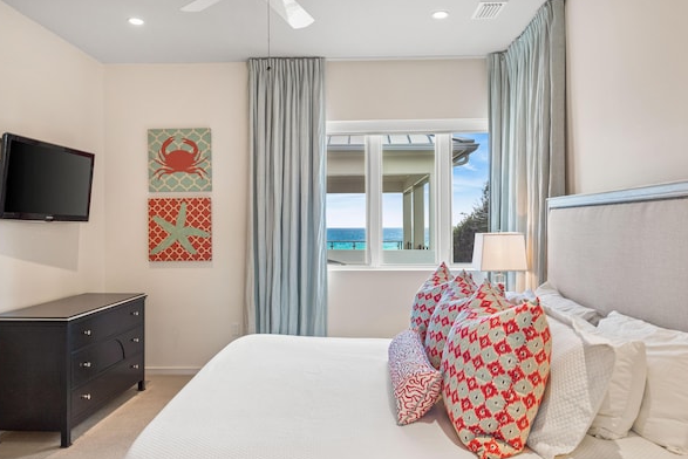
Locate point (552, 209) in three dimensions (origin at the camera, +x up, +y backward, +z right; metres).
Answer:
(0.12, -2.72, 1.25)

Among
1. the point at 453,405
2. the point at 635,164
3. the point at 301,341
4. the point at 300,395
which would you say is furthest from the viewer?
the point at 301,341

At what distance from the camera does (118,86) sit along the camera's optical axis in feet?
13.3

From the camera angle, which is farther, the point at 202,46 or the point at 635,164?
the point at 202,46

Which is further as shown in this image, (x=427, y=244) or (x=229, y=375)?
(x=427, y=244)

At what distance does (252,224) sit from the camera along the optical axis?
3873 mm

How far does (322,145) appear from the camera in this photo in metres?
3.91

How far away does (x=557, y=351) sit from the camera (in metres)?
1.46

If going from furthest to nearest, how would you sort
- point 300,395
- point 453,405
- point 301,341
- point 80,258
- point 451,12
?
point 80,258
point 451,12
point 301,341
point 300,395
point 453,405

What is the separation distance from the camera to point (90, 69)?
387 centimetres

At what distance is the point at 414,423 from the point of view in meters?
1.55

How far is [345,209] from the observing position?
4184 millimetres

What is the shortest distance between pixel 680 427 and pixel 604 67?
188 centimetres

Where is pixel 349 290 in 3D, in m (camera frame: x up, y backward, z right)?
(-0.55, -4.01, 0.05)

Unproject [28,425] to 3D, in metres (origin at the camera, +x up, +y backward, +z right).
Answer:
(-1.18, -2.67, -1.89)

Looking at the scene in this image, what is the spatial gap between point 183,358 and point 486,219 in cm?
302

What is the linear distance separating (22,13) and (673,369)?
4.06m

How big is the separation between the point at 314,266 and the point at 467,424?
259cm

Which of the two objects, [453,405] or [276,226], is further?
[276,226]

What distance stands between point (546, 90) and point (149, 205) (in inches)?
130

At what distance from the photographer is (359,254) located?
13.8ft

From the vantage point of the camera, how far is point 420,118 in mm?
3959

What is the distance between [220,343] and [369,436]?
2829 mm
